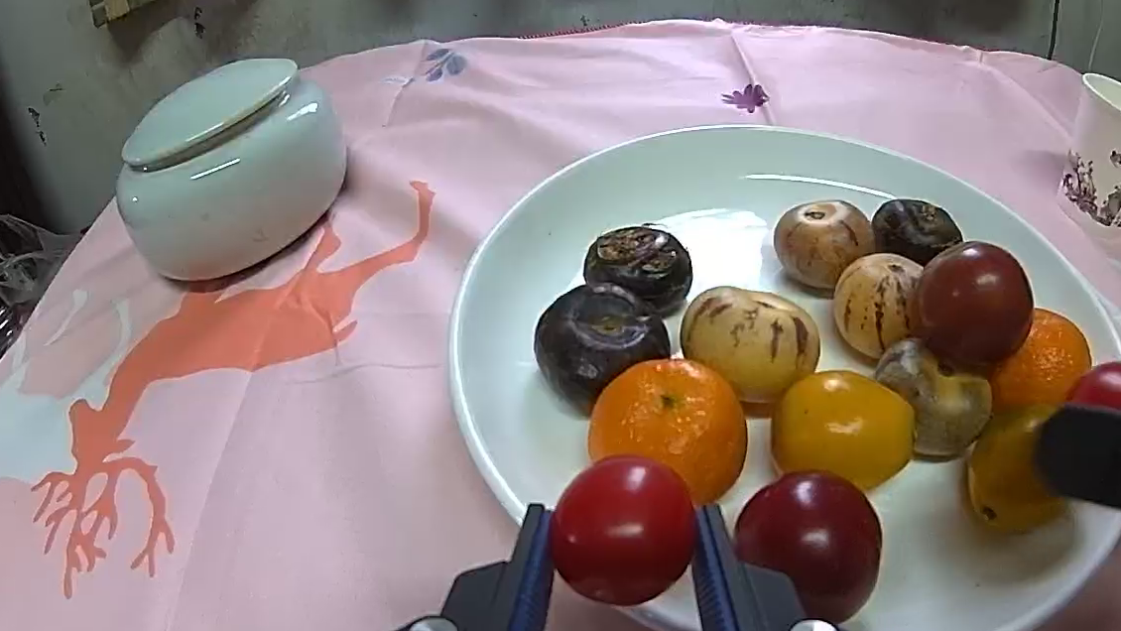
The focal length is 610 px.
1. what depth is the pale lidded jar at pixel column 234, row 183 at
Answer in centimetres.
23.8 centimetres
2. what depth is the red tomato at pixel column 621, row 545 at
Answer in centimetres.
10.6 centimetres
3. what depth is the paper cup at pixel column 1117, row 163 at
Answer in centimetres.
24.2 centimetres
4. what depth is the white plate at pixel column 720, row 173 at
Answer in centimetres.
27.9 centimetres
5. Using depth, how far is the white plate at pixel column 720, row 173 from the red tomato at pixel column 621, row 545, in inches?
8.6 inches
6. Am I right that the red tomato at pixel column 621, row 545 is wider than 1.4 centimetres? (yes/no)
Yes
